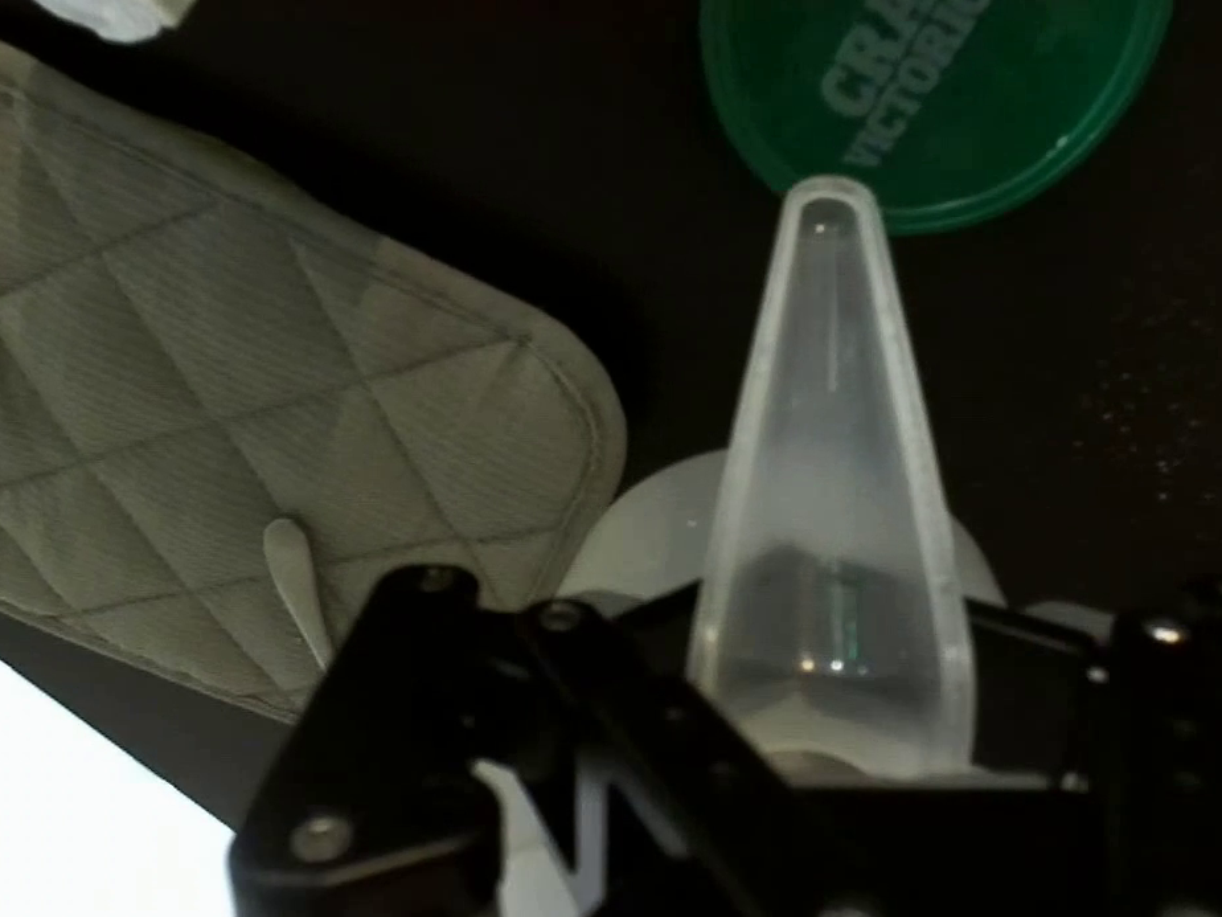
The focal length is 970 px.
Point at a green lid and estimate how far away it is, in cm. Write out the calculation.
Position in the image: (933, 105)
Opposite edges: (718, 117), (1120, 117)
Size in pixels = 1120 - 718 = 402 px
Real size ≈ 8.0 cm
Distance from the camera = focal length × real size / size in pixels = 970 × 8.0 / 402 = 19.3 cm
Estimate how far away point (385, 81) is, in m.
0.223
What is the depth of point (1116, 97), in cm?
19.1
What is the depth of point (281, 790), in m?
0.092
